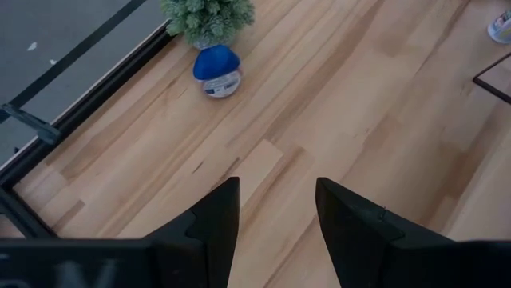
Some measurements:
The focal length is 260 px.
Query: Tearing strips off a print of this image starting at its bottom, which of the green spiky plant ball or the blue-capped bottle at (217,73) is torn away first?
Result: the blue-capped bottle
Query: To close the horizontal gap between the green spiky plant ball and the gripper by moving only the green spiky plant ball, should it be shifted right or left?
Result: right
